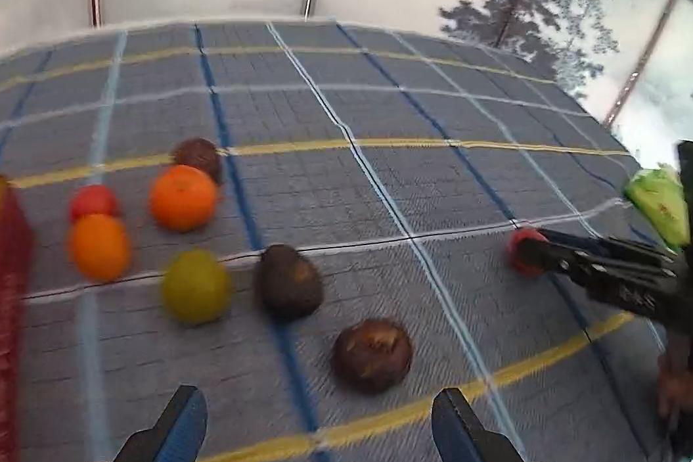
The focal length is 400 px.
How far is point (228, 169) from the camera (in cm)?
28.3
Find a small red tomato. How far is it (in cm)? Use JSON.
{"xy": [92, 201], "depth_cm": 21.3}
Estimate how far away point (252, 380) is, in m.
0.193
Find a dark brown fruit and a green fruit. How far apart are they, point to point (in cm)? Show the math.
Dark brown fruit: at (372, 354), depth ≈ 18.9 cm
Green fruit: at (196, 286), depth ≈ 19.0 cm
Offset in the image plane ≈ 9.0 cm
Depth offset = 19.0 - 18.9 = 0.1 cm
Total distance = sqrt(offset in the image plane^2 + depth offset^2) = sqrt(9.0^2 + 0.1^2) = 9.0 cm
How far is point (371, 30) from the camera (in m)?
0.551
